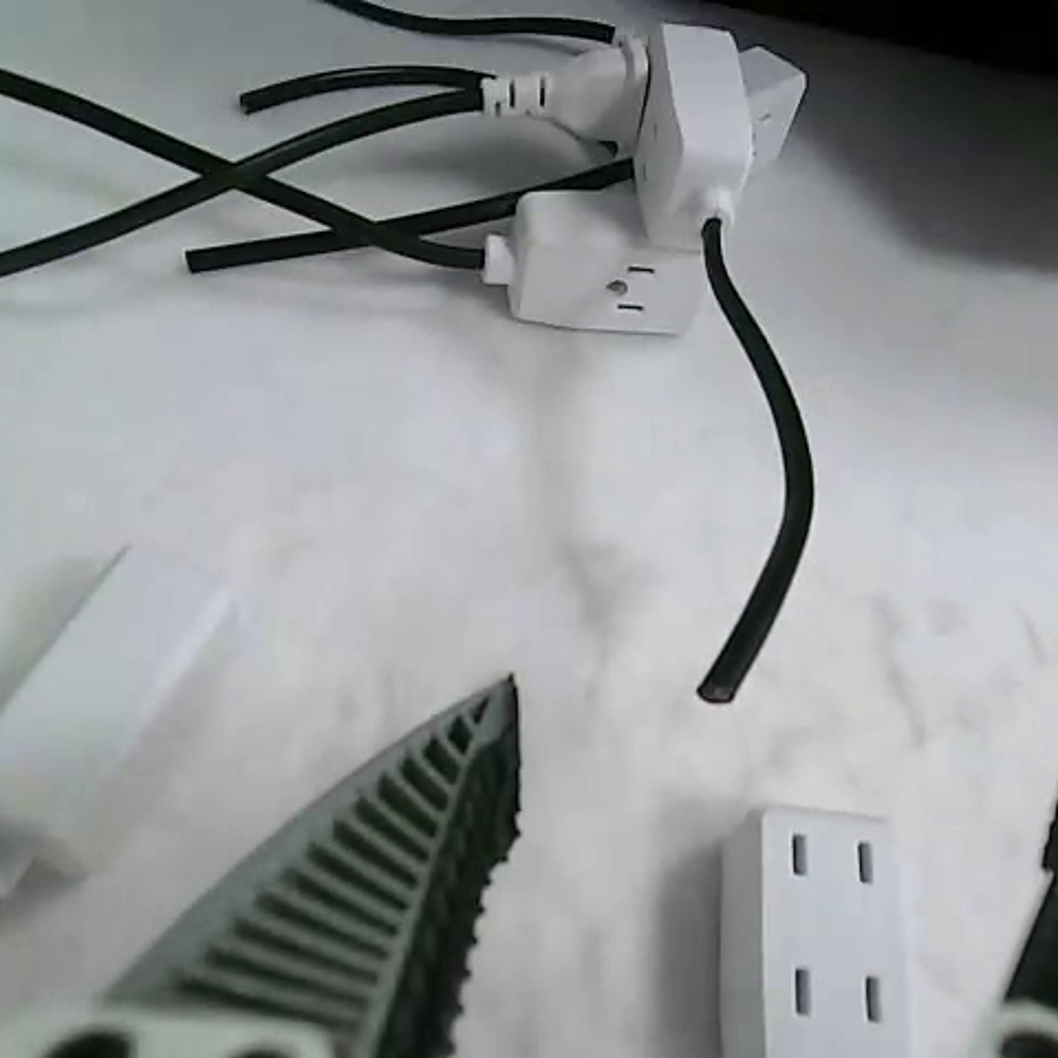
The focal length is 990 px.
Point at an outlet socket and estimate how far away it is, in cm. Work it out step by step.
Position in the image: (812, 951)
Opposite edges: (721, 932), (904, 932)
Apparent size = 904 - 721 = 183 px
Actual size ~ 3.1 cm
Distance from the camera = focal length * actual size / apparent size = 990 * 3.1 / 183 = 16.8 cm
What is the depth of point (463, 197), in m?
0.277
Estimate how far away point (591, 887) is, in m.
0.181
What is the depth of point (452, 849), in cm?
10.0
